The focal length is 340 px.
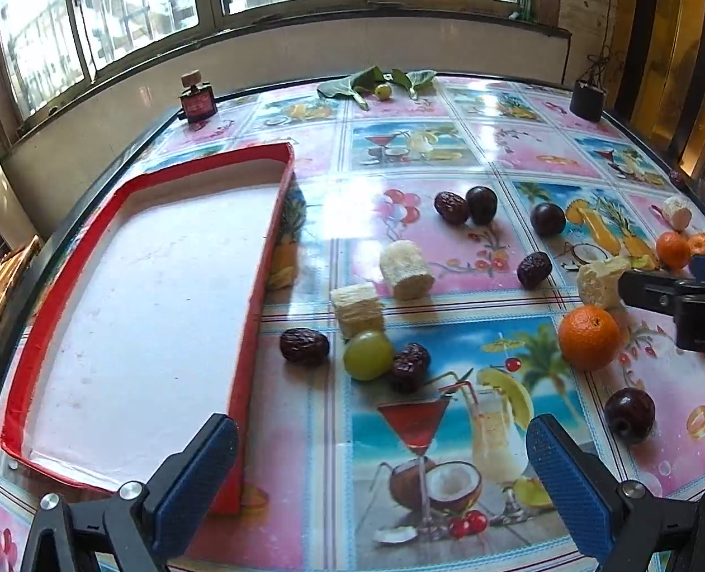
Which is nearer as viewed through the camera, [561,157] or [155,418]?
[155,418]

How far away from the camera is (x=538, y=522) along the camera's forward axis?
0.11 metres

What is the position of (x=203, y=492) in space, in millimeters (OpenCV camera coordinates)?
(-43, 56, 78)

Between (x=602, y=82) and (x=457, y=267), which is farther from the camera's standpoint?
(x=602, y=82)

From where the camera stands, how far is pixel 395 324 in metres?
0.19

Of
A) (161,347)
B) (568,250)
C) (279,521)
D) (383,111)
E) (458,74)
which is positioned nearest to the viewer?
(279,521)

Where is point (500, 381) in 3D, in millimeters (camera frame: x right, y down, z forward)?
(76, 49, 161)

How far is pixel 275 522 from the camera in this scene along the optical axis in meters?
0.12

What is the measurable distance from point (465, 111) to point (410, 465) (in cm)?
43.3

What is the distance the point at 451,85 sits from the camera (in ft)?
1.57

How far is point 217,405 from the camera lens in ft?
0.54

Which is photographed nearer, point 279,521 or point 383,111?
point 279,521

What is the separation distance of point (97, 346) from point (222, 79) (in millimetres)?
1234

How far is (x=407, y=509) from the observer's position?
0.12 m

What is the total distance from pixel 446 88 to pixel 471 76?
0.11 meters

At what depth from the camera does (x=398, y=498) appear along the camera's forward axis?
0.13m

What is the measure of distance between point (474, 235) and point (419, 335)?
0.314 ft

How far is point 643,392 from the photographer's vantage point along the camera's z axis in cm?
12.1

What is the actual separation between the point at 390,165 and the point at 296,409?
235mm

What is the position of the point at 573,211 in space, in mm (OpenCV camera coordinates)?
(188, -69, 249)

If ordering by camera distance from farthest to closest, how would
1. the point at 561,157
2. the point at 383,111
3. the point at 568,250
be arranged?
the point at 383,111, the point at 561,157, the point at 568,250

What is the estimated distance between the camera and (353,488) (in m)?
0.13

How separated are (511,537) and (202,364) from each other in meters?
0.18
